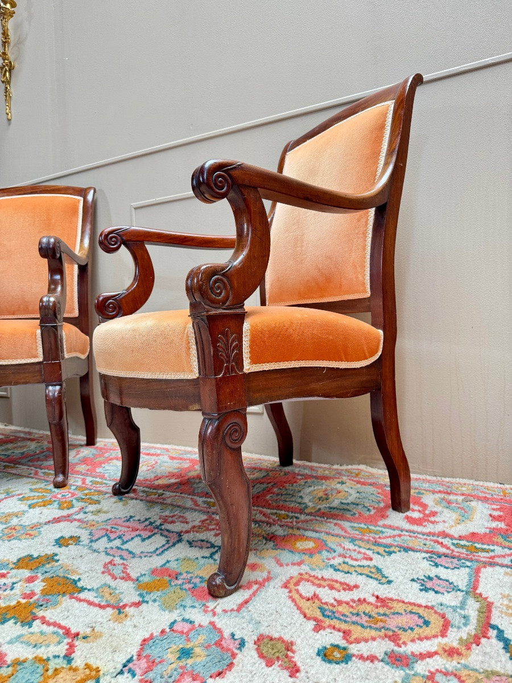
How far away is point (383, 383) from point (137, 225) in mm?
1333

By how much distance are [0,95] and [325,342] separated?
8.16 ft

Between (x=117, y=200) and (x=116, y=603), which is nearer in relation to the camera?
(x=116, y=603)

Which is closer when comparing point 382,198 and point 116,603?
point 116,603

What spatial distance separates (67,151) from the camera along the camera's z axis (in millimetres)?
2258

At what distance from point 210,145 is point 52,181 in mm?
958

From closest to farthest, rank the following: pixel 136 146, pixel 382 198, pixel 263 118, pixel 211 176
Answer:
pixel 211 176, pixel 382 198, pixel 263 118, pixel 136 146

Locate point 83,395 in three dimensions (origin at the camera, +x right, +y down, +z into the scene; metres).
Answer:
(-0.72, 0.23, 2.04)

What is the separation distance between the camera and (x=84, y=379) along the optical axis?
2039 mm

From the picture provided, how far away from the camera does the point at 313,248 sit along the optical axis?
1257 millimetres

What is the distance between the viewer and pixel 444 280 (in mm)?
1407

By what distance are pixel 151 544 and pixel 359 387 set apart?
56 cm

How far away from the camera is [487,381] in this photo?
4.46ft

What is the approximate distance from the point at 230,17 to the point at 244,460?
159 cm

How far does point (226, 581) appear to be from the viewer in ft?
2.70

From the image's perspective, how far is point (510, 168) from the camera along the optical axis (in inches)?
51.4

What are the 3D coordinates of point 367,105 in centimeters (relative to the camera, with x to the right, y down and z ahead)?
(28, -59, 122)

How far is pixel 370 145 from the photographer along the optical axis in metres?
1.17

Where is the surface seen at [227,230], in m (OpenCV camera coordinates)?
(-0.11, -0.41, 1.79)

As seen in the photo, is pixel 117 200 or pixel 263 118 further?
pixel 117 200

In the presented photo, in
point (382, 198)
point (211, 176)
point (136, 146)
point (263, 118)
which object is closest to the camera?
point (211, 176)

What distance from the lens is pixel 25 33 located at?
2348 millimetres

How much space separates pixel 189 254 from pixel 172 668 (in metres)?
1.48
